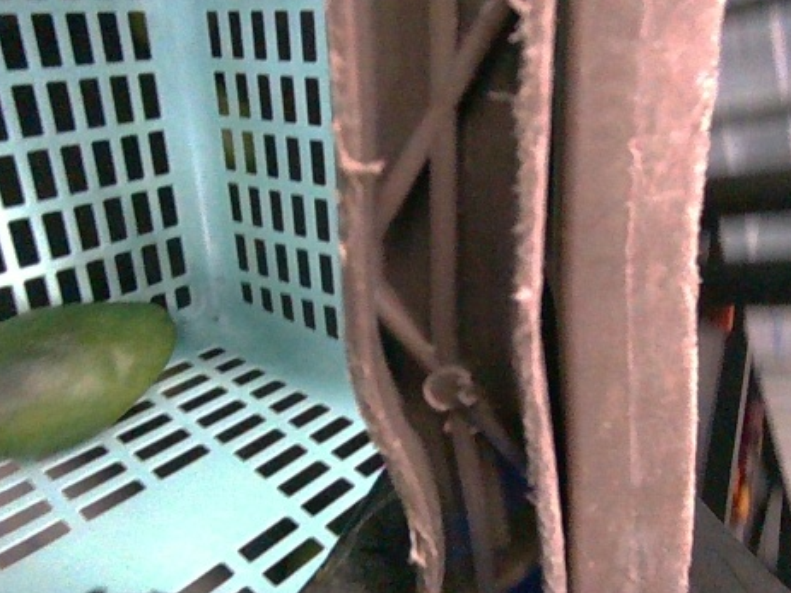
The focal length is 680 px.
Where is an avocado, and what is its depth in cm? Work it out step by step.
Pixel: (52, 376)
Opposite edges: (31, 312), (80, 443)
Size in the image = √((80 - 31)² + (443 - 312)²) = 140 px
Physical size ≈ 6.1 cm
Distance = focal length · physical size / size in the image = 680 · 6.1 / 140 = 29.6 cm
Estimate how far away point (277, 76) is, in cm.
30.6
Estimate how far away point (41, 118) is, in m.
0.29
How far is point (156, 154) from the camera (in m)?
0.33
